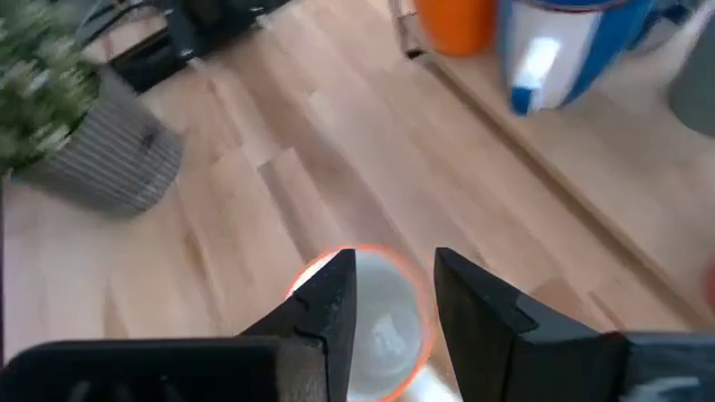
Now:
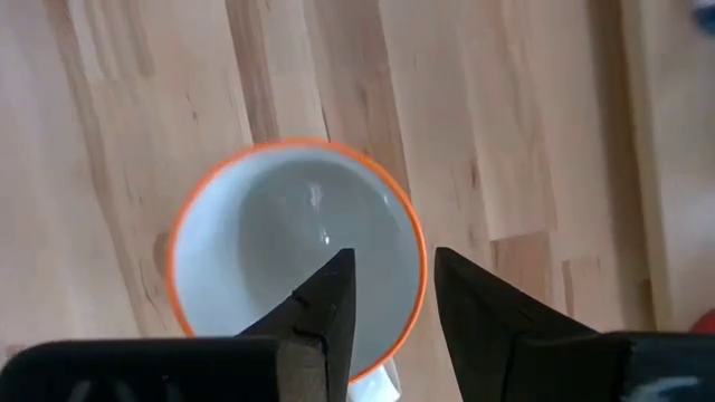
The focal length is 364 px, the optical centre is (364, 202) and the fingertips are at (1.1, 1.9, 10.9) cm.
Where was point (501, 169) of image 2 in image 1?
[495, 245]
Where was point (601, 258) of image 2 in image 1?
[617, 277]
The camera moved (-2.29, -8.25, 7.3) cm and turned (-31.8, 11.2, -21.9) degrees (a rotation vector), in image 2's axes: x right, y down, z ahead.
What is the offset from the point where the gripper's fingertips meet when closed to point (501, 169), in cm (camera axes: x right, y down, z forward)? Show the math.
In image 1: (495, 245)
Lens distortion: small
With the camera's turn undone = (495, 245) rotated by (31.8, -11.2, 21.9) degrees = (438, 75)
Disparity in y = 75 - 169 = -94 px
Pixels from centre = 75 - 202 = -127 px
Depth = (focal length · move down - pixels from centre · move ahead) / disparity = (364 · (-8.25) - (-127) · 7.3) / (-94) = (-3003 - (-927.1)) / (-94) = -2075.9 / (-94) = 22.1 cm
Right of the camera = (x - centre x) · depth / focal length = (501 - 364) · 22.1 / 364 = 8.3 cm
Down from the camera = (y - centre y) · depth / focal length = (169 - 202) · 22.1 / 364 = -2.0 cm
From the fingertips = (right, down, depth) - fingertips = (8.3, -2.0, 22.1) - (1.1, 1.9, 10.9) = (7.2, -3.9, 11.2) cm
Between the fingers? no
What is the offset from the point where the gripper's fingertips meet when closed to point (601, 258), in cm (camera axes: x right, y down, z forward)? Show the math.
In image 1: (617, 277)
Lens distortion: small
With the camera's turn undone = (617, 277) rotated by (31.8, -11.2, 21.9) degrees = (517, 145)
Disparity in y = 145 - 258 = -113 px
Pixels from centre = 145 - 202 = -57 px
Depth = (focal length · move down - pixels from centre · move ahead) / disparity = (364 · (-8.25) - (-57) · 7.3) / (-113) = (-3003 - (-416.1)) / (-113) = -2586.9 / (-113) = 22.9 cm
Right of the camera ≈ 15.1 cm
Down from the camera ≈ 3.5 cm
From the fingertips = (right, down, depth) - fingertips = (15.1, 3.5, 22.9) - (1.1, 1.9, 10.9) = (14.0, 1.6, 12.0) cm
Between the fingers? no
